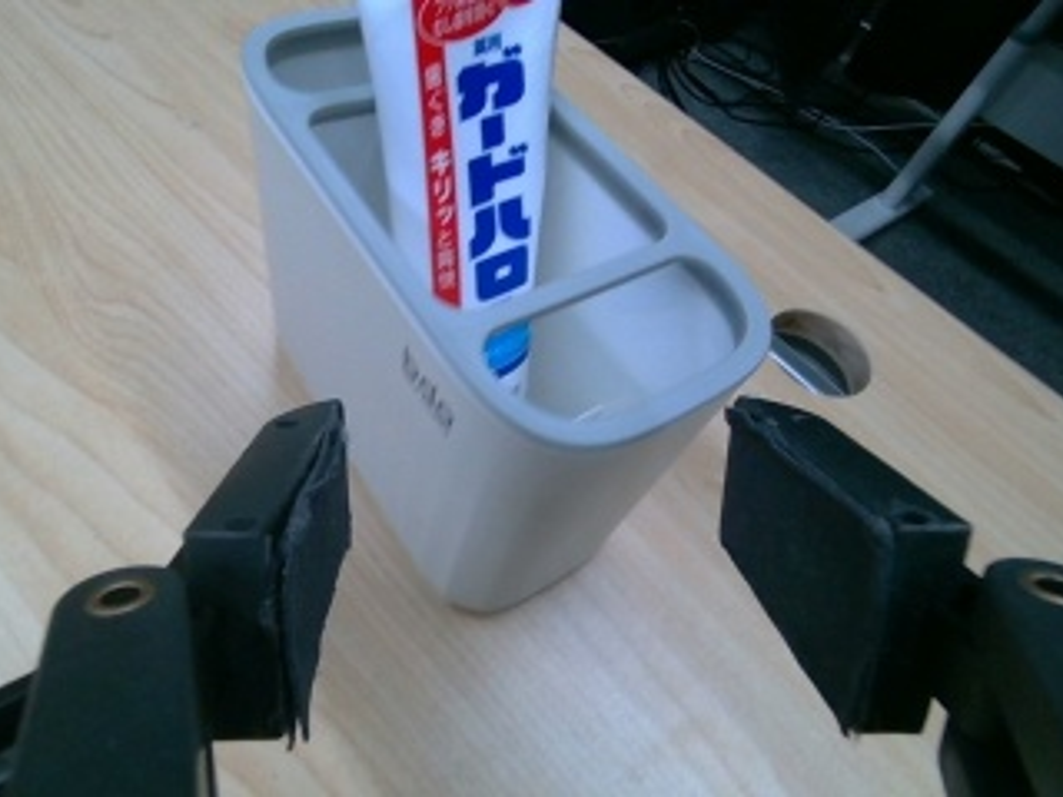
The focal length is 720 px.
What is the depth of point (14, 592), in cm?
20.9
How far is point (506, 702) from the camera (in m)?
0.22
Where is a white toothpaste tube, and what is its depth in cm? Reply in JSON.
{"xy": [463, 137], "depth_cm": 17.4}
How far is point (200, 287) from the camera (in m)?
0.28
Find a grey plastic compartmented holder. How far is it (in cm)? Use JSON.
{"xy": [440, 413], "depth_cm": 15.9}
